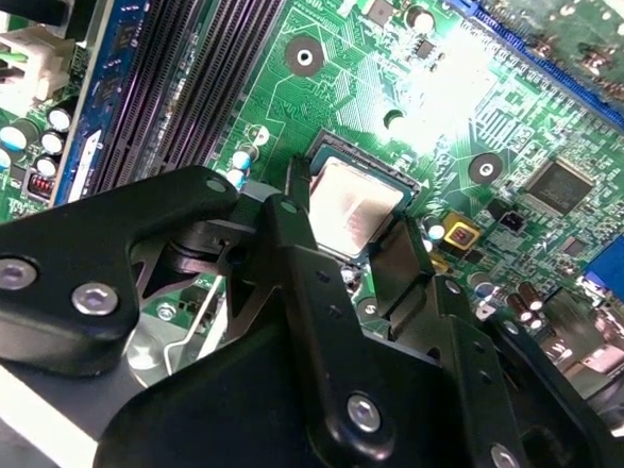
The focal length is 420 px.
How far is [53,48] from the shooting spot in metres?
0.114

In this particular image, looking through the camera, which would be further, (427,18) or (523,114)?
(523,114)

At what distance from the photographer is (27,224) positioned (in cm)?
7.2

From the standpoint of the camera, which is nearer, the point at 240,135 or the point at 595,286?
the point at 240,135

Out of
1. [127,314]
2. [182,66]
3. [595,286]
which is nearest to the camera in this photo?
[127,314]

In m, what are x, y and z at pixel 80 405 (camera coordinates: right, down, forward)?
(-0.034, 0.025, 0.061)

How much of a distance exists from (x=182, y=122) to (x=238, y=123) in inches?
0.72

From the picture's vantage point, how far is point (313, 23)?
0.413ft

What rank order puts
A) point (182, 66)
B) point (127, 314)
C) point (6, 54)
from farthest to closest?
point (182, 66)
point (6, 54)
point (127, 314)

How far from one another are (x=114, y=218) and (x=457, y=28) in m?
0.112

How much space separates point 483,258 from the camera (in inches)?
6.77

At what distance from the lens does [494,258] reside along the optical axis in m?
0.172

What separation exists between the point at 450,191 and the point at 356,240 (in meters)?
0.039

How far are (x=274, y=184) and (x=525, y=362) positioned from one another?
0.319ft

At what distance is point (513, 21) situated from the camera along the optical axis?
0.105 m

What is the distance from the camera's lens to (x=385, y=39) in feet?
0.421

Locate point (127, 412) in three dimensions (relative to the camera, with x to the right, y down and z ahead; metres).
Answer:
(-0.025, 0.024, 0.056)

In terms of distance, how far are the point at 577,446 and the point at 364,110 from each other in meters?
0.108

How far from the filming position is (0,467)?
20.4 centimetres

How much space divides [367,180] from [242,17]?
6.4 cm

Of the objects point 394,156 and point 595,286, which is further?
point 595,286

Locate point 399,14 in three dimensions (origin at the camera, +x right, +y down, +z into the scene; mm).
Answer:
(26, -66, 125)

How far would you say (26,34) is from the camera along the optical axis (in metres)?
0.111
